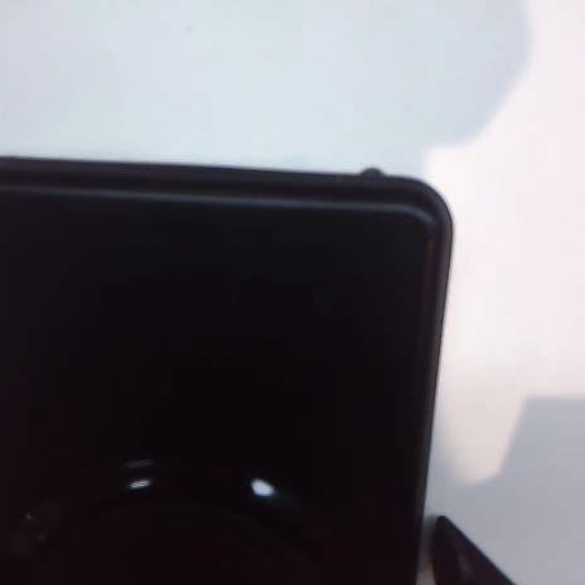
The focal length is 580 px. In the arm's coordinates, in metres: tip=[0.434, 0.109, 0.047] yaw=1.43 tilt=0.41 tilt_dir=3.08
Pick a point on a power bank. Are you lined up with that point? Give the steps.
Power bank: at (195, 383)
Where the gripper would land: (205, 528)
Error right in the image ≈ 0.000 m
Error up in the image ≈ 0.028 m
Image right, in the arm's axes = (cos(yaw), sin(yaw)) = (cos(1.43), sin(1.43)) = (0.140, 0.990)
Image up, in the arm's axes = (-sin(yaw), cos(yaw)) = (-0.990, 0.140)
Move = error right × image right + error up × image up = 0.000 × (0.140, 0.990) + 0.028 × (-0.990, 0.140) = (-0.028, 0.004) m
Target = tip + move = (0.434, 0.109) + (-0.028, 0.004) = (0.406, 0.113) m
Length of the move = √((-0.028)² + 0.004²) = 0.028 m
Lined up (within 0.02 m)? 0.028 ≥ 0.02, so no
